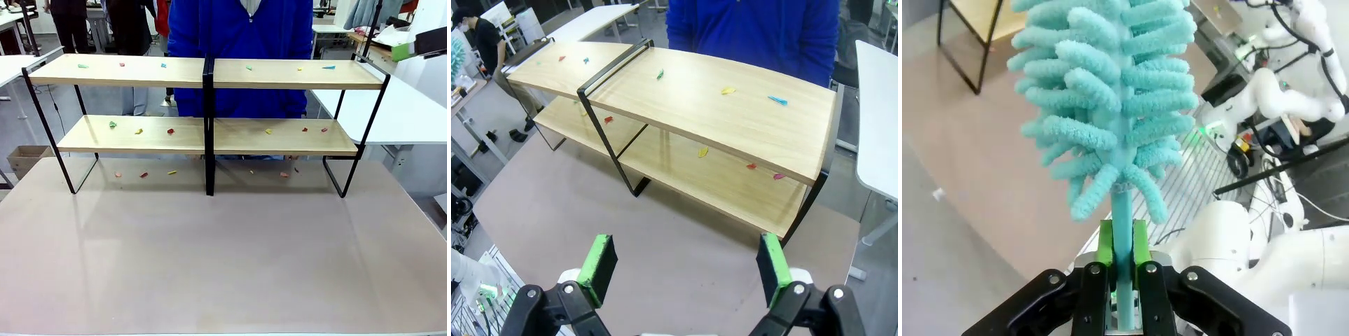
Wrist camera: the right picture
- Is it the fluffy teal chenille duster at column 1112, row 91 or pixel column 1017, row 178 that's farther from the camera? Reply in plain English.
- Of the fluffy teal chenille duster at column 1112, row 91 and pixel column 1017, row 178, the more remote from the camera is pixel column 1017, row 178.
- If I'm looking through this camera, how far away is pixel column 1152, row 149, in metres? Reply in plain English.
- Seen from the camera, pixel column 1152, row 149 lies at a depth of 0.106 m.
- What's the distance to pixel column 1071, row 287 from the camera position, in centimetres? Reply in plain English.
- The z-distance from the camera to pixel column 1071, row 287 is 9.4 cm.
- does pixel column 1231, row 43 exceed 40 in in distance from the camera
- yep
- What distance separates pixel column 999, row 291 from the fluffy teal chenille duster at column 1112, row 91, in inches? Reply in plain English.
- The Euclidean distance from pixel column 999, row 291 to the fluffy teal chenille duster at column 1112, row 91 measures 23.2 in.
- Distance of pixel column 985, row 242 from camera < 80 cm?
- yep
